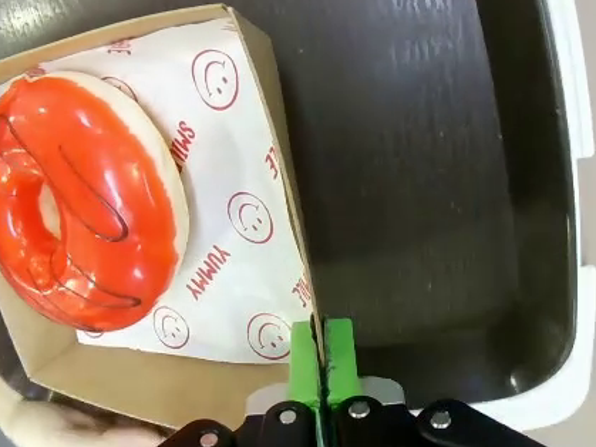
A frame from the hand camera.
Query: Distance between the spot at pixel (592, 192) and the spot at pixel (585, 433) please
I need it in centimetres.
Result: 30.7 cm
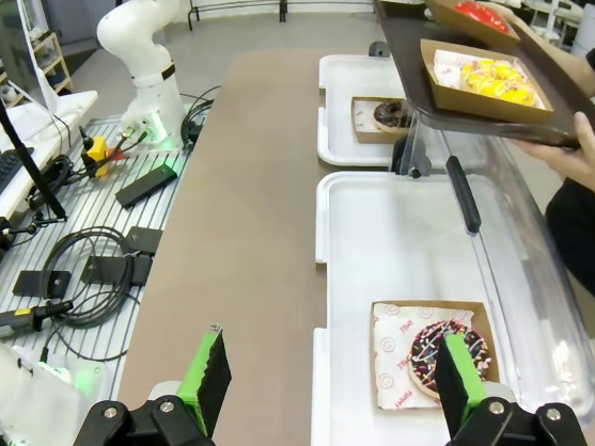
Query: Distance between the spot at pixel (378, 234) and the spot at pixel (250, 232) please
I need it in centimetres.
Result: 19.1 cm
